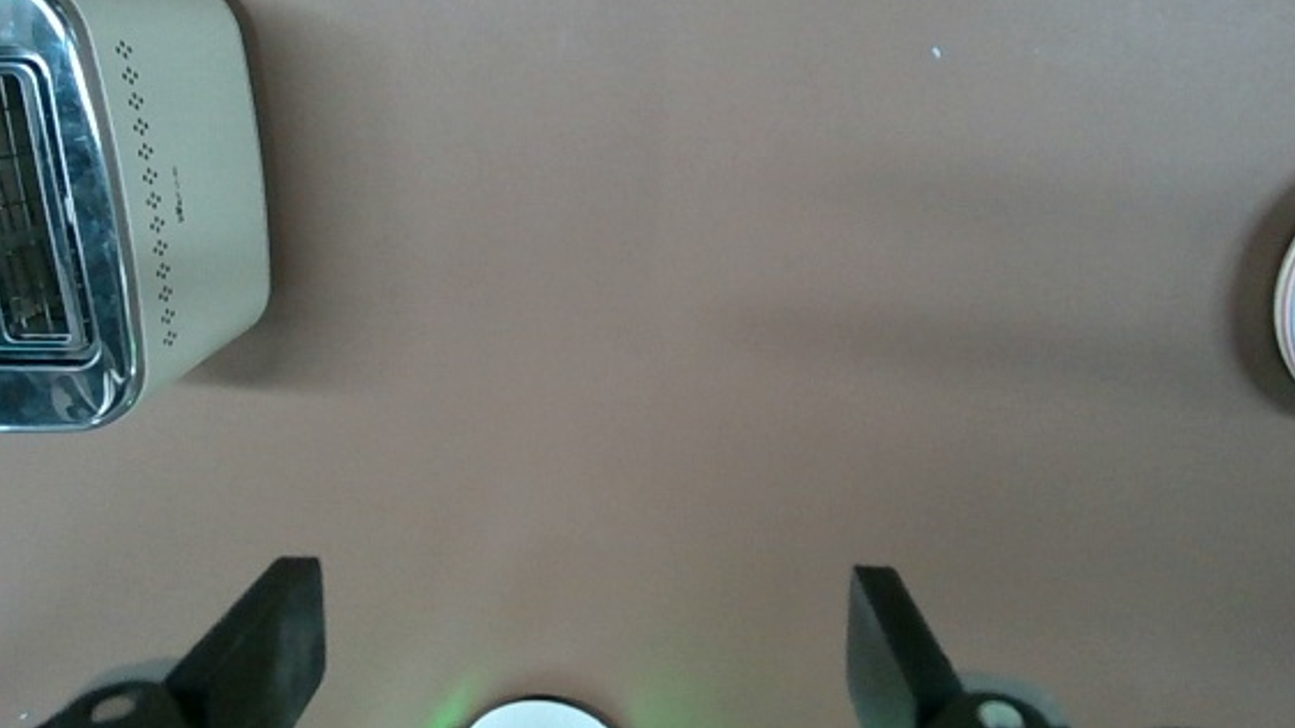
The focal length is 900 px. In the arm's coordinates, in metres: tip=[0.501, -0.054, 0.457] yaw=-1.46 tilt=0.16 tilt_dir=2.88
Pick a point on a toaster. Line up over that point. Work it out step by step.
Toaster: at (79, 88)
Going straight down, the gripper lands at: (665, 211)
Offset right in the image ~ -0.284 m
Offset up in the image ~ 0.094 m
Image right, in the arm's axes = (cos(yaw), sin(yaw)) = (cos(-1.46), sin(-1.46)) = (0.111, -0.994)
Image up, in the arm's axes = (-sin(yaw), cos(yaw)) = (0.994, 0.111)
Move = offset right * image right + offset up * image up = -0.284 * (0.111, -0.994) + 0.094 * (0.994, 0.111) = (0.062, 0.293) m
Target = tip + move = (0.501, -0.054) + (0.062, 0.293) = (0.563, 0.239) m
Distance to move = sqrt(0.062**2 + 0.293**2) = 0.299 m
Already lined up (within 0.02 m)? 0.299 >= 0.02, so no
